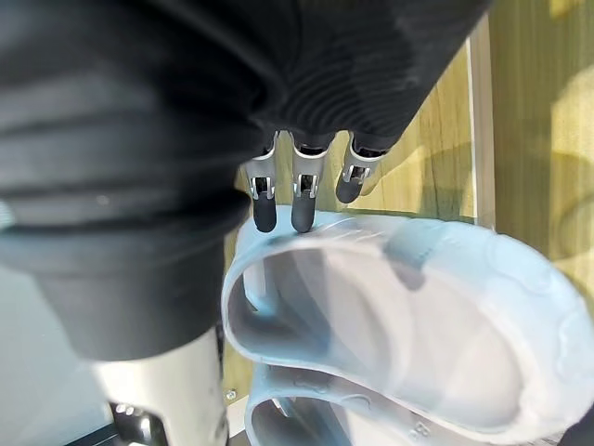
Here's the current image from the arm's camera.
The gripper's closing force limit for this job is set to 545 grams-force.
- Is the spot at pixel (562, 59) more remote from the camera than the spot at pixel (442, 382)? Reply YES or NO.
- YES
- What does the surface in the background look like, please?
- Light yellowish wood grain
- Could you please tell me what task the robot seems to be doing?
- Handling a pair of slippers
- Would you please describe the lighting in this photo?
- Bright light falls across the scene, casting clear shadows and leaving some areas washed out.
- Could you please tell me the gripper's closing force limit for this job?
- 545 grams-force
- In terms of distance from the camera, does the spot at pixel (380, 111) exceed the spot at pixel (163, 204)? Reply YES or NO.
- YES
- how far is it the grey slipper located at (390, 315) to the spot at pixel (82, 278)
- My estimate is 12.5 cm.
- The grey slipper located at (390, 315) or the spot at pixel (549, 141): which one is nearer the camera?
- Looks like the grey slipper located at (390, 315).
